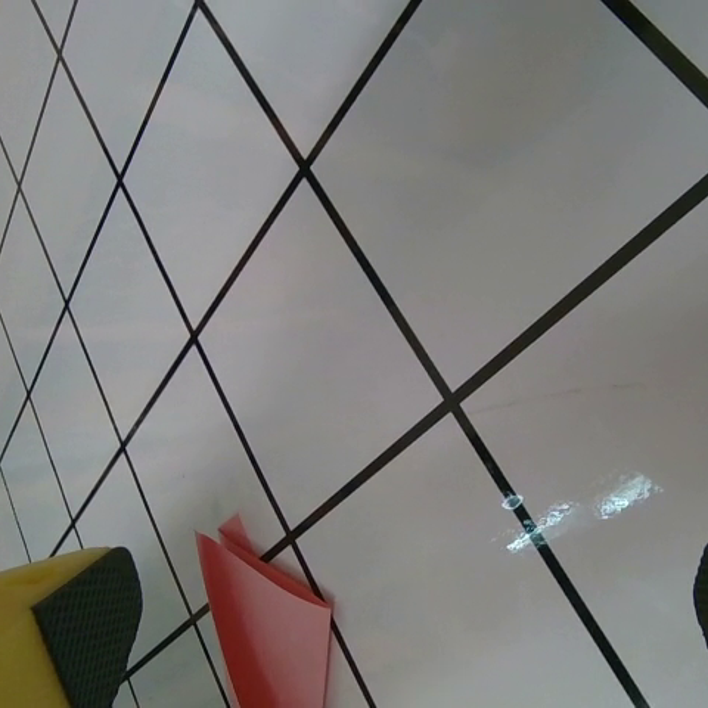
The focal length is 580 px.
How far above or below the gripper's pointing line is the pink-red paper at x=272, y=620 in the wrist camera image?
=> 13.4cm down.
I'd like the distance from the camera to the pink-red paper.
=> 24.4cm.
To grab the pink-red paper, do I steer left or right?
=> Left.
